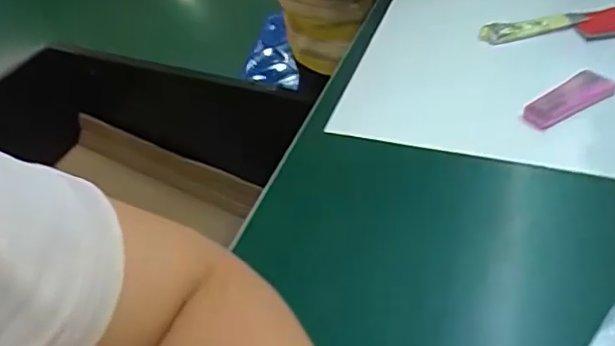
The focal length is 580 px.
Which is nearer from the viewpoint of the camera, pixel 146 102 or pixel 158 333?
pixel 158 333

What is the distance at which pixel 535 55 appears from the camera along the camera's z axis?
544 millimetres

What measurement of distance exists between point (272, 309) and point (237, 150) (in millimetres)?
534

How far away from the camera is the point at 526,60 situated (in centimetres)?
55.1

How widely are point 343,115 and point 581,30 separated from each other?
0.27 meters

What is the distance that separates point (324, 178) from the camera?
49.1 cm

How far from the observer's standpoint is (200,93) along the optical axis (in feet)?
2.43

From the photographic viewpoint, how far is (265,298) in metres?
0.27

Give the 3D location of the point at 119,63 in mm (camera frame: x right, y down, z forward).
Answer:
(-247, -145, 779)

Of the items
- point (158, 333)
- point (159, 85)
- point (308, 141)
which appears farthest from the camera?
point (159, 85)

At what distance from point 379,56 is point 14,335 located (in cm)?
47.2

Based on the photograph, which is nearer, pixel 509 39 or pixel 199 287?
pixel 199 287

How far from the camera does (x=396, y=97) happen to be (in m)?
0.64

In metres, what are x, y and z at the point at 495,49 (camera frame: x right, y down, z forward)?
(0.184, -0.121, 0.550)

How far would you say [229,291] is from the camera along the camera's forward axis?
0.27 meters

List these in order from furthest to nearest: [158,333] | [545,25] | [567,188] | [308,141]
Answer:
1. [545,25]
2. [308,141]
3. [567,188]
4. [158,333]

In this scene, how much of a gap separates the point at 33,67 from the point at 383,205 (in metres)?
0.60

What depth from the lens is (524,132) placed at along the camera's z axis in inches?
24.50

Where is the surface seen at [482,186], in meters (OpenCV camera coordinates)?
(0.136, 0.011, 0.440)

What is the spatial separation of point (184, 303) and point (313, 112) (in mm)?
236

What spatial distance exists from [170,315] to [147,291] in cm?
1.5

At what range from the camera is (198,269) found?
0.27 metres

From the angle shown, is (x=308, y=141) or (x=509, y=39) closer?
(x=308, y=141)
